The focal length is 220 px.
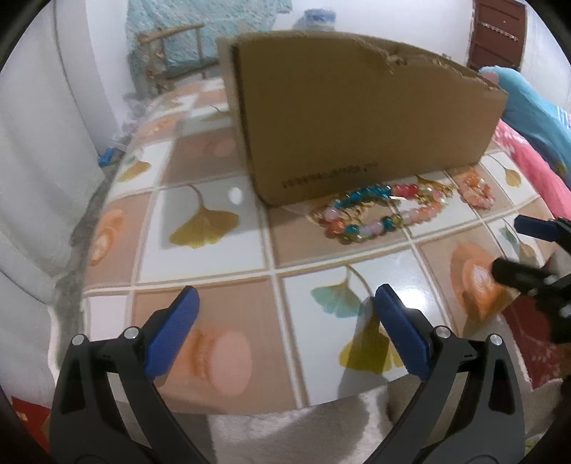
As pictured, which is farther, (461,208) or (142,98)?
(142,98)

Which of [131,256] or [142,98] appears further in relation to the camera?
[142,98]

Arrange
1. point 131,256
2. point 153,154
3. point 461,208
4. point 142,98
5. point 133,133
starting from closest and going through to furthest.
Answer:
point 131,256 < point 461,208 < point 153,154 < point 133,133 < point 142,98

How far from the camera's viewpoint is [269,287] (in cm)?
12.0

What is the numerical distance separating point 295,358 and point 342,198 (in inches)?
4.34

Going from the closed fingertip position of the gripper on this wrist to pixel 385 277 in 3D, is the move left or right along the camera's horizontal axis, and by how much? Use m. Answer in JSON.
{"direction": "right", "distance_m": 0.060}

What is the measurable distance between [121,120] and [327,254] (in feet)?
5.308

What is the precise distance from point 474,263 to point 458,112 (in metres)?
0.127

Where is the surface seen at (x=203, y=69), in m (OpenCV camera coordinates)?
(-0.451, -0.856, 0.893)

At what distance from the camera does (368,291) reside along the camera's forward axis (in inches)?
4.57

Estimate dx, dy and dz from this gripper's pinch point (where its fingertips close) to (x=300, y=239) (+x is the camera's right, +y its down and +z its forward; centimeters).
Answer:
(0.9, -2.8, 0.9)

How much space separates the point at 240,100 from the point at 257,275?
95 millimetres

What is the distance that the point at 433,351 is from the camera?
0.187 ft

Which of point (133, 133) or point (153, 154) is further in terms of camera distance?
point (133, 133)

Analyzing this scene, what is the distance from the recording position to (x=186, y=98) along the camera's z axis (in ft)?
1.091

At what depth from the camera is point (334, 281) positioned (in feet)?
0.396

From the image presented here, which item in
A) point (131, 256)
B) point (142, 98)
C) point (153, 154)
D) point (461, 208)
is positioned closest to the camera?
point (131, 256)

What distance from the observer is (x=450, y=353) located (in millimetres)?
51

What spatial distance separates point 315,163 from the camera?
0.135m

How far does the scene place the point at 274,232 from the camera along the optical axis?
143 mm

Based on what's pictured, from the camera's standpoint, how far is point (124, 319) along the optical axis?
0.333 ft

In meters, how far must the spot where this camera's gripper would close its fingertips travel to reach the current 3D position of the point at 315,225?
0.044

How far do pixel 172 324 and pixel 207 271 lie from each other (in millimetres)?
49

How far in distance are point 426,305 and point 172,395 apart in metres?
0.153

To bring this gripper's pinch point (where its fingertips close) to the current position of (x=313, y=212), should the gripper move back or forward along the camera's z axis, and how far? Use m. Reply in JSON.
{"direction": "forward", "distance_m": 0.022}

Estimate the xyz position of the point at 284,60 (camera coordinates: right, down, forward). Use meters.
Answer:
(-0.001, -0.078, 0.080)

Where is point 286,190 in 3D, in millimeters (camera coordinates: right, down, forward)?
(0, -25, 145)
